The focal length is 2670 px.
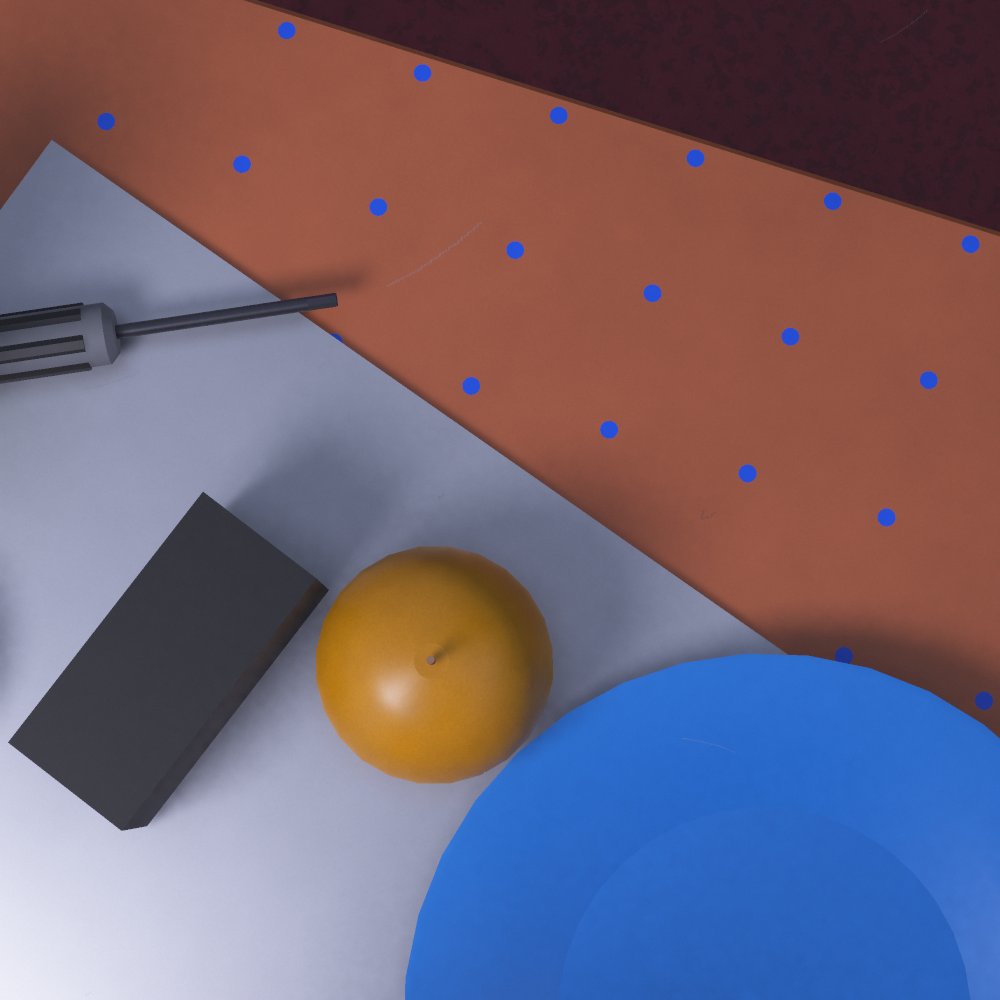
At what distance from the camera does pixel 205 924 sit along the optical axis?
35.42 inches

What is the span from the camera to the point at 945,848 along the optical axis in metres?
0.893

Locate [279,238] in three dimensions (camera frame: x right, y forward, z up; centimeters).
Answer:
(-7.6, 92.5, 9.0)

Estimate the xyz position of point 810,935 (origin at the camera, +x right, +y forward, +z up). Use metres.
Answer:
(0.104, 0.894, -0.146)

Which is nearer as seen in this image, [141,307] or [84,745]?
[84,745]

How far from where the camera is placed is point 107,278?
0.921 meters

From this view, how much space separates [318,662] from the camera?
863mm

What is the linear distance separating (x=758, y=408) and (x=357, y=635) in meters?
0.170

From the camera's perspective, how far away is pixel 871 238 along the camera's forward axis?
3.031 feet

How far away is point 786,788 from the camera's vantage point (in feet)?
2.943

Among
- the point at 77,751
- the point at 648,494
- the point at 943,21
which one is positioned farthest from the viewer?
the point at 943,21

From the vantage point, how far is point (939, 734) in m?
0.885

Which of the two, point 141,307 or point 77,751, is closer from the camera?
point 77,751

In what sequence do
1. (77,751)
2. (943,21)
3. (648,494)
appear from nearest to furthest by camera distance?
(77,751) → (648,494) → (943,21)

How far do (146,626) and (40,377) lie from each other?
10.8 cm

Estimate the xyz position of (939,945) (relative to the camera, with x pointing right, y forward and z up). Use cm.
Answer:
(14.7, 89.4, -14.9)

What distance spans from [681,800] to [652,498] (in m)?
0.103

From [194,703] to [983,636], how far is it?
26.9cm

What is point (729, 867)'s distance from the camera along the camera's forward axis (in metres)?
0.897

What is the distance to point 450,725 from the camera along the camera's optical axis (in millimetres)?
839

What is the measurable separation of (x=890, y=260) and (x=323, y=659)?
243mm

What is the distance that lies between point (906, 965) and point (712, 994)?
0.066 m
